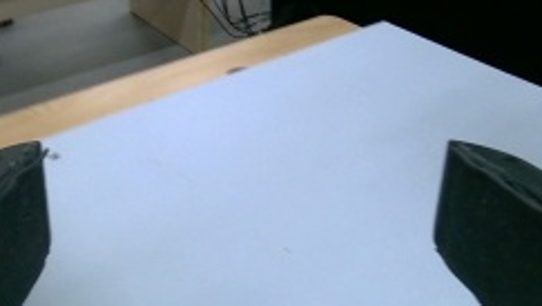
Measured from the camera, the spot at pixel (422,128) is 0.528 m away.
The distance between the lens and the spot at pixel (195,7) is 1.720 m.
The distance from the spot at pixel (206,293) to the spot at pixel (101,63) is 1.554 m.
